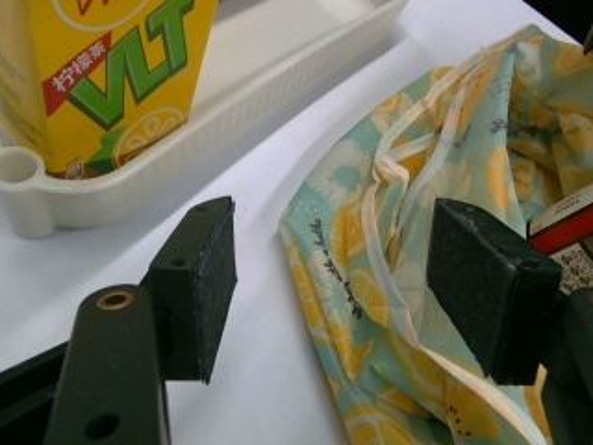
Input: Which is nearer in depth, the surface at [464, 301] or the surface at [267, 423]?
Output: The surface at [464, 301]
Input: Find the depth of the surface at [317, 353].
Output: 6.8 inches
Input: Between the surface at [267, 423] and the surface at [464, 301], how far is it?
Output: 4.0 inches
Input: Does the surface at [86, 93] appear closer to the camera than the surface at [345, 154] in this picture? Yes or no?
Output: Yes
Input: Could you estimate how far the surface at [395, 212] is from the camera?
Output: 7.4 inches
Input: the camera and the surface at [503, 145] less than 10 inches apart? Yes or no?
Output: Yes
